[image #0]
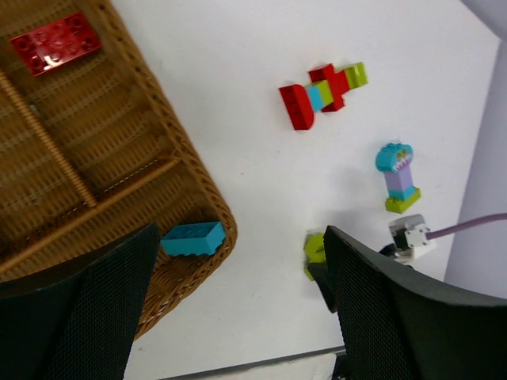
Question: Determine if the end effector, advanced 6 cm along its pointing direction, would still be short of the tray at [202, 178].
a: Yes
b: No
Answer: a: Yes

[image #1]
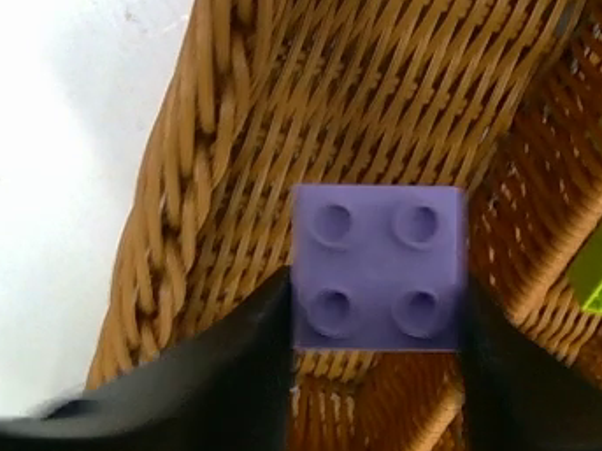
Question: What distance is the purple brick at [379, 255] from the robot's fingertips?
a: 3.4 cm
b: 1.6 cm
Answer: b: 1.6 cm

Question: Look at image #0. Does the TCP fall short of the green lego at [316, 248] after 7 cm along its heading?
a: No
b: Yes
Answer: b: Yes

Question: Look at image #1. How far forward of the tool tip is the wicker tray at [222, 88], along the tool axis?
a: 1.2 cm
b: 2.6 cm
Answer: b: 2.6 cm

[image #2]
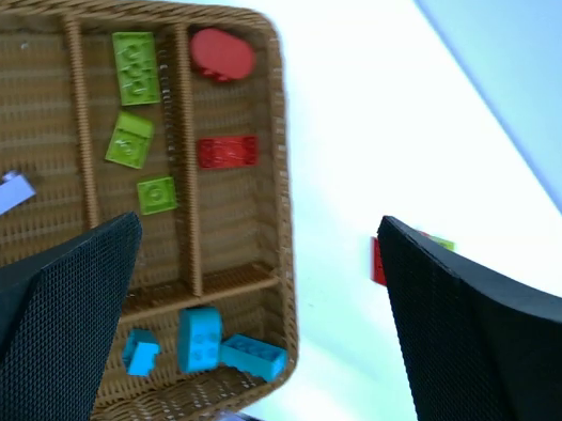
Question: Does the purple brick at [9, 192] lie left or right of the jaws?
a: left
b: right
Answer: a: left

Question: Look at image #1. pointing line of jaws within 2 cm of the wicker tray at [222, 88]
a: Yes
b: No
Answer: b: No

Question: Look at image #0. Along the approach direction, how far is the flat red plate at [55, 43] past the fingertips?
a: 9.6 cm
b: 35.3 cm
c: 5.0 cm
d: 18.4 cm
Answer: d: 18.4 cm

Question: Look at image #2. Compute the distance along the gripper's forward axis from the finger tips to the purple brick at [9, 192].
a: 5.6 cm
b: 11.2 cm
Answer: b: 11.2 cm

